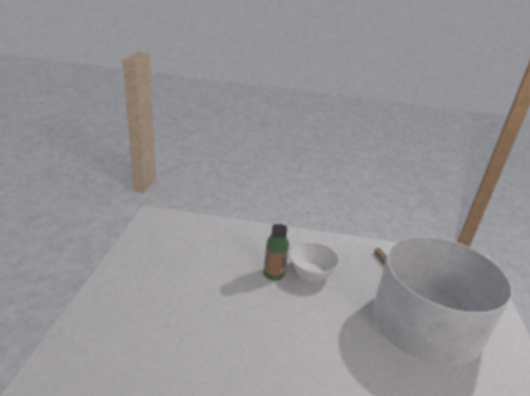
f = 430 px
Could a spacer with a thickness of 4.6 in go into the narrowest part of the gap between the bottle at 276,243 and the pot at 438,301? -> Yes
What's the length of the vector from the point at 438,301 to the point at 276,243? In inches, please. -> About 13.1 in
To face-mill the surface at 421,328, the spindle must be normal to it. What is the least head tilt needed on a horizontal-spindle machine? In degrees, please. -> About 1°
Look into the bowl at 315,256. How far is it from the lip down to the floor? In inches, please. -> About 1.4 in
